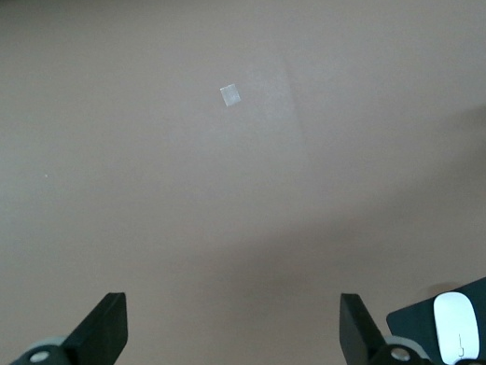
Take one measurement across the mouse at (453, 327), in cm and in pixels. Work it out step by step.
Physical size ≈ 6.0 cm
Edges: (437, 330), (477, 324)
Size in pixels = √((477 - 437)² + (330 - 324)²) = 40 px
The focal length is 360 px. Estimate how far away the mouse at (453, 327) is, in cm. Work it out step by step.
Distance from the camera = focal length · physical size / size in pixels = 360 · 6.0 / 40 = 54.0 cm
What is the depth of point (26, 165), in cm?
58.6
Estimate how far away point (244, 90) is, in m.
0.561
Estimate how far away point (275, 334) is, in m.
0.570
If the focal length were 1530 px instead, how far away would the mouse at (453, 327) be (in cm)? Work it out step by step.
Distance from the camera = focal length · physical size / size in pixels = 1530 · 6.0 / 40 = 229.5 cm
